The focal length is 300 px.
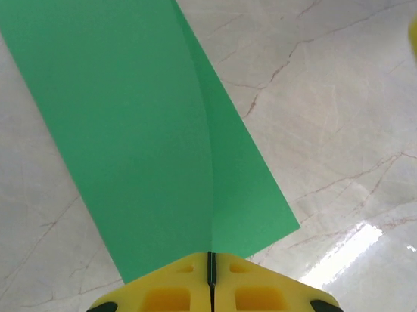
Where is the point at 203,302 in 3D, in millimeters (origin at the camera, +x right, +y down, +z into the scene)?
(-1, 31, 61)

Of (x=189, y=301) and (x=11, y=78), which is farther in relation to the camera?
(x=11, y=78)

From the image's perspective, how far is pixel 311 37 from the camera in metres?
0.172

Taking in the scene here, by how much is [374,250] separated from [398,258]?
1.4 cm

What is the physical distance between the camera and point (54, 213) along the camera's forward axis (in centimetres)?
15.9

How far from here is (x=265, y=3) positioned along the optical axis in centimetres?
17.3

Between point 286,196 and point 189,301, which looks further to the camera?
point 286,196

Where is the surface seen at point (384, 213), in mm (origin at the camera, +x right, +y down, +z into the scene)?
(98, 32, 164)

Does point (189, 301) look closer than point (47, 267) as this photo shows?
Yes

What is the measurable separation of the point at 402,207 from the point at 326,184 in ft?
0.147

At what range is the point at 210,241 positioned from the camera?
16.1cm

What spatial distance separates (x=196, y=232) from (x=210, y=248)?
11mm

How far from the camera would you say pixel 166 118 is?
0.542 feet

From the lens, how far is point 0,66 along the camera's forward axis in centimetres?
16.6

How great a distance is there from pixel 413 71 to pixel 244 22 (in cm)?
10.3

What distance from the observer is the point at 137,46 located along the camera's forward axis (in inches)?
6.64

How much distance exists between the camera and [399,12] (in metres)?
0.175
